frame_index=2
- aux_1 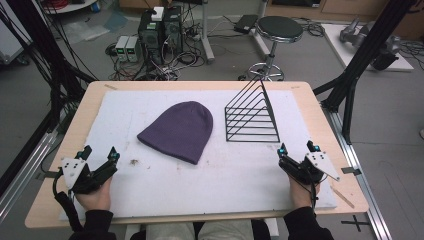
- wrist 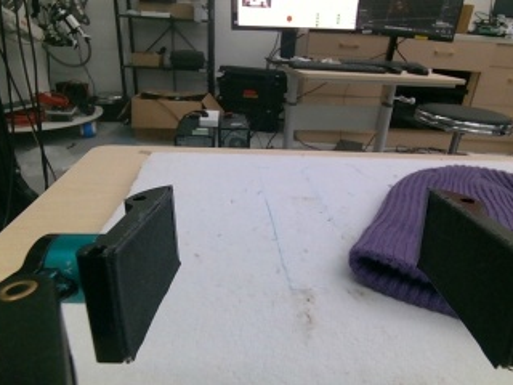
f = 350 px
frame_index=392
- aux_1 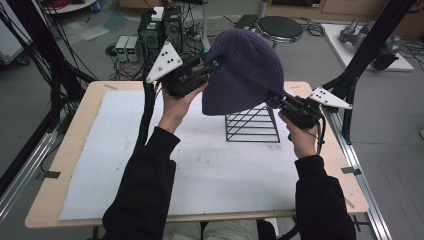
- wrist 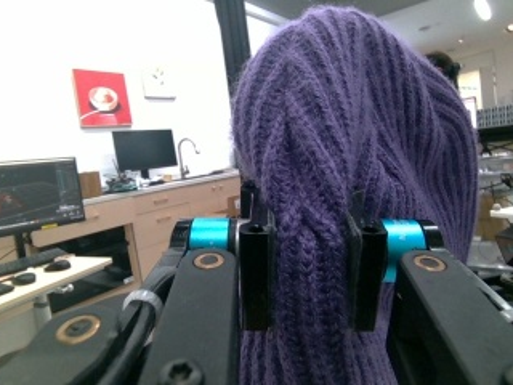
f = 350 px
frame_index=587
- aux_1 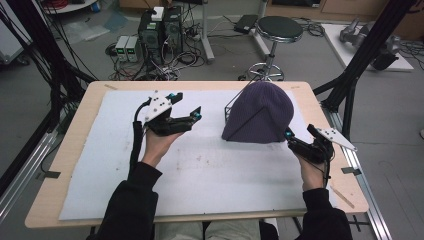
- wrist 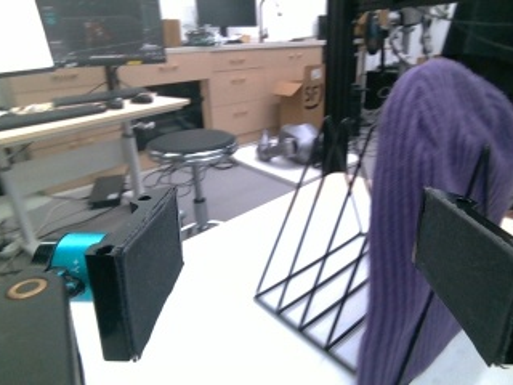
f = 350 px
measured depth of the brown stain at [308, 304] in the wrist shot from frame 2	210 mm.
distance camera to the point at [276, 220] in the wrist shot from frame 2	299 mm.
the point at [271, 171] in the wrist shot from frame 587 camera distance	2404 mm.
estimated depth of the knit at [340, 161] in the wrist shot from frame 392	88 mm.
